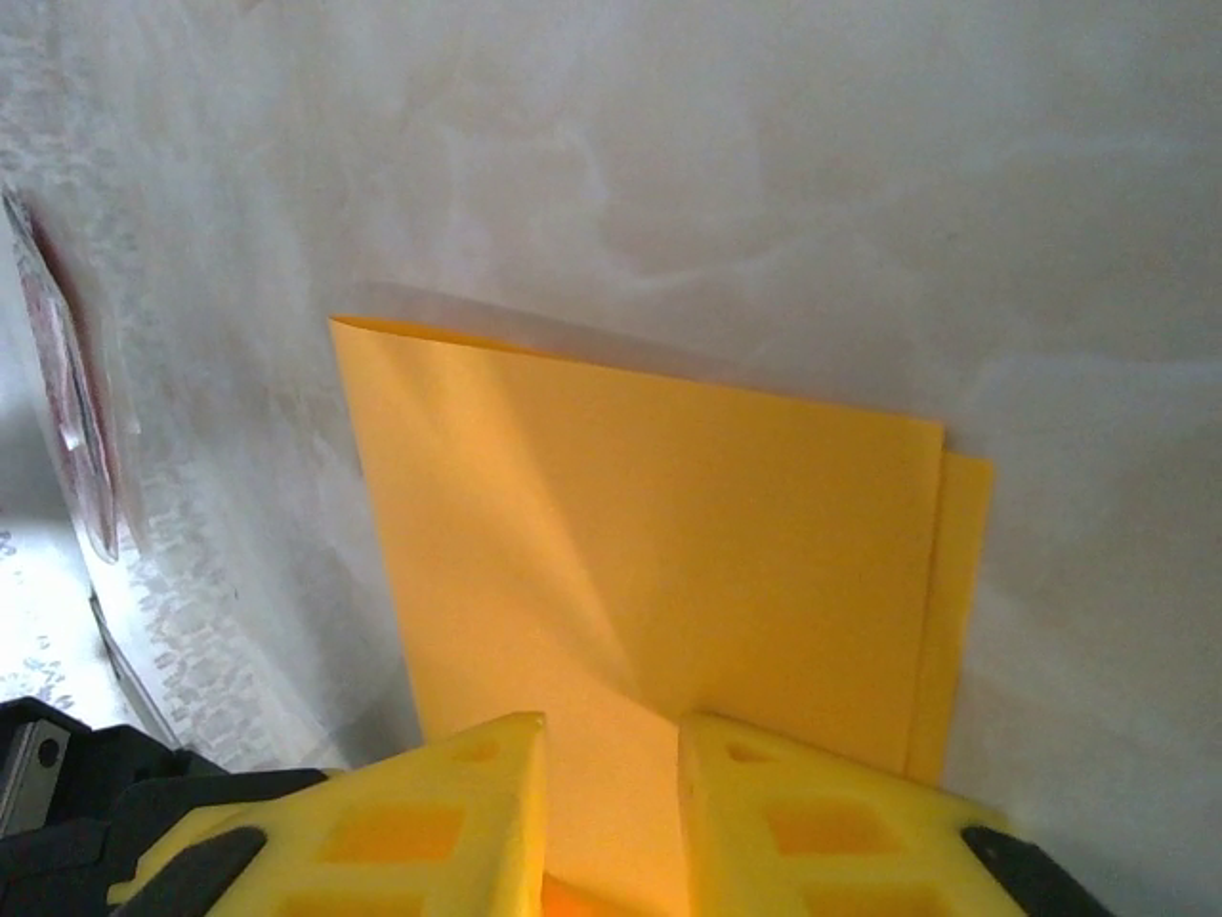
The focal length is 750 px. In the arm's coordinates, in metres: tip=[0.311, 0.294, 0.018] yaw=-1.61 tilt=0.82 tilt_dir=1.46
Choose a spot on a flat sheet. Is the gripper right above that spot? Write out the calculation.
Flat sheet: at (650, 518)
Spot straight below the gripper: (643, 731)
Error right in the picture ≈ 0.001 m
Error up in the picture ≈ 0.032 m
Picture right, in the arm's axes = (cos(yaw), sin(yaw)) = (cos(-1.61), sin(-1.61)) = (-0.039, -0.999)
Picture up, in the arm's axes = (-sin(yaw), cos(yaw)) = (0.999, -0.039)
Move = error right * picture right + error up * picture up = 0.001 * (-0.039, -0.999) + 0.032 * (0.999, -0.039) = (0.032, -0.002) m
Goal = tip + move = (0.311, 0.294) + (0.032, -0.002) = (0.343, 0.292) m
Length of the move = sqrt(0.032^2 + (-0.002)^2) = 0.032 m
Lined up (within 0.02 m)? 0.032 >= 0.02, so no
